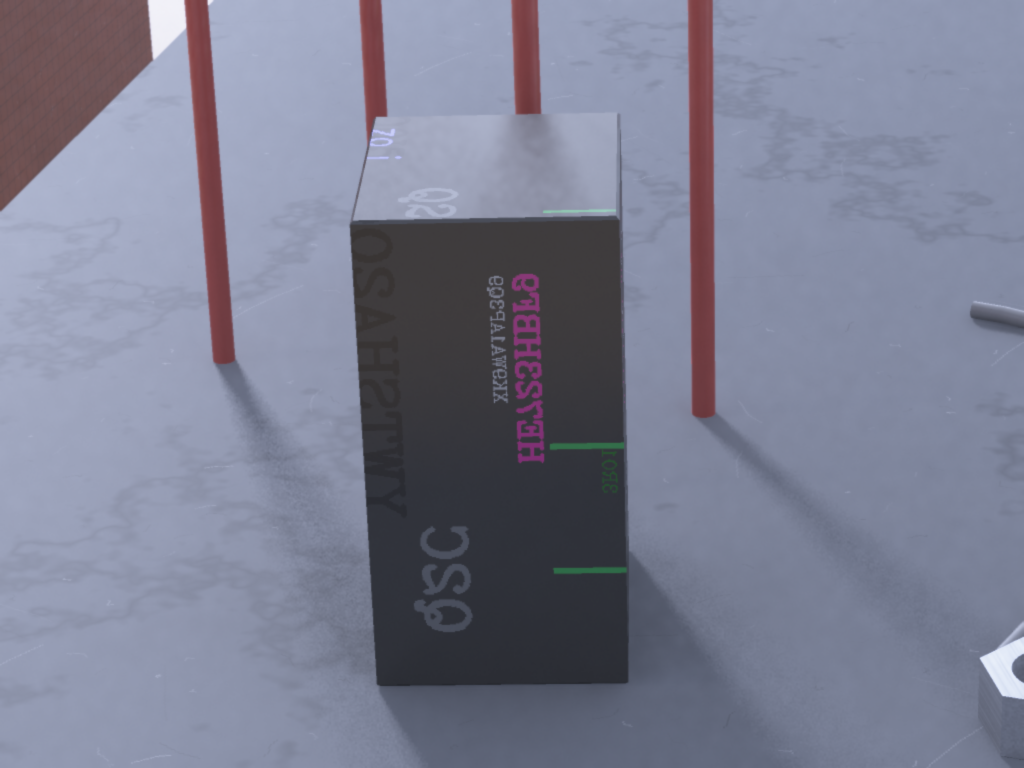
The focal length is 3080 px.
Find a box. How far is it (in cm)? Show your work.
Location: (494, 398)
Edges: (484, 115), (495, 684)
Span in pixels = sqrt((495 - 484)**2 + (684 - 115)**2) = 569 px
Physical span ~ 14.6 cm
Depth = focal length * physical span / span in pixels = 3080 * 14.6 / 569 = 79.0 cm
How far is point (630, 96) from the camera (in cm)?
119.0
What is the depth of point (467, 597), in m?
0.772
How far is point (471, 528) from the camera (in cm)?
76.3
